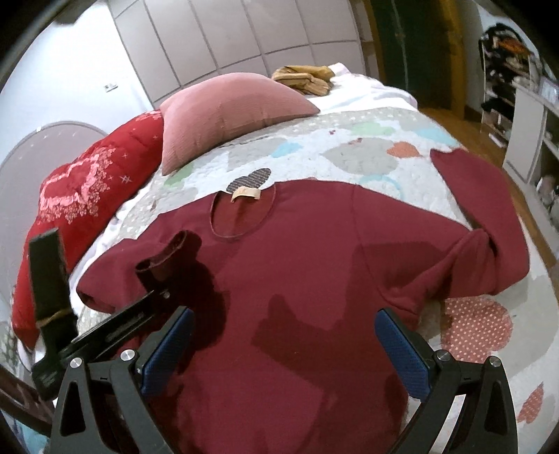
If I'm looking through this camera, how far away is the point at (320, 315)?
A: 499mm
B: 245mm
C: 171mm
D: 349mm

C

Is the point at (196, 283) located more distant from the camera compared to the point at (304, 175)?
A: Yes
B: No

B

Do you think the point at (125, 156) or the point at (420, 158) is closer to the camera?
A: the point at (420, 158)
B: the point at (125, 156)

A

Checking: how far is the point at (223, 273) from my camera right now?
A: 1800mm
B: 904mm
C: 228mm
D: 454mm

C

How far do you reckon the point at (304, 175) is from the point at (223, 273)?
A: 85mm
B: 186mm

B

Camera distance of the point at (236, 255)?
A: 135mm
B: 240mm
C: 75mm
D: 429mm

B

